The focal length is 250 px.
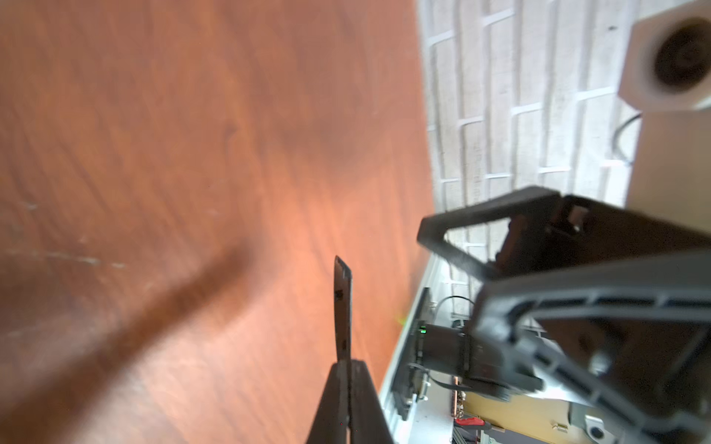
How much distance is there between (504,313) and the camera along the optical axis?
0.091m

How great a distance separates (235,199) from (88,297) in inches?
2.48

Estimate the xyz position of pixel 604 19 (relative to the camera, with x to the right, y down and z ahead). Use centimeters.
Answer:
(36.5, -28.0, 35.8)

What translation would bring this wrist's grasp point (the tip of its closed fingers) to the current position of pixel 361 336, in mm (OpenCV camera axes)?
(11, 51, 149)

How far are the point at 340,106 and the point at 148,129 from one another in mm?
149

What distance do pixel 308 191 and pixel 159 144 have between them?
90 mm

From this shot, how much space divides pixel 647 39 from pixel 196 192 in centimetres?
20.6

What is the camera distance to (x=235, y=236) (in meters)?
0.126

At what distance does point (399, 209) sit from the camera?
13.28 inches

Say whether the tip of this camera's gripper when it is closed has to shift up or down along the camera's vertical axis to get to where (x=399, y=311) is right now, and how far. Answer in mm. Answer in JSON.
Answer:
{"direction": "down", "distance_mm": 56}

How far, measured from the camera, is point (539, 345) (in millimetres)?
95

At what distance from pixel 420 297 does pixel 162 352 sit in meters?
0.386

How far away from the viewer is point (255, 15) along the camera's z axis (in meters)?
0.137

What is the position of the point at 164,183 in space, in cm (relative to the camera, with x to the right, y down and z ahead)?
(-7.4, -1.6, 9.9)

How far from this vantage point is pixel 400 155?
345 mm

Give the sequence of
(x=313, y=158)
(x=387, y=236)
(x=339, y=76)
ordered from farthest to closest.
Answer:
(x=387, y=236), (x=339, y=76), (x=313, y=158)

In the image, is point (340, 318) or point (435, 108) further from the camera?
point (435, 108)

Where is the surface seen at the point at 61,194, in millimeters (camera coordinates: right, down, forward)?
(-88, -9, 75)

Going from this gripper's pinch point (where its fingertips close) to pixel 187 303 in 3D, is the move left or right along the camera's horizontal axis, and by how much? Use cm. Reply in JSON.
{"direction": "left", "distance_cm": 6.9}

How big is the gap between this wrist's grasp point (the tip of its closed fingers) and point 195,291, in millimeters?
73

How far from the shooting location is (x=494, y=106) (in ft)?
1.504

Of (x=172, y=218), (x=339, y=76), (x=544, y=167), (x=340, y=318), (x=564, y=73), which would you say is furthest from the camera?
(x=544, y=167)

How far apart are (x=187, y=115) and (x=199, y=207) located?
0.037 meters

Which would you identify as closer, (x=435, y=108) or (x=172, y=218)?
(x=172, y=218)

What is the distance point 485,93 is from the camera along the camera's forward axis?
0.457 metres

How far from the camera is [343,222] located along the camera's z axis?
21.4cm

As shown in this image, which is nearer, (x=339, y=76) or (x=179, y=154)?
(x=179, y=154)
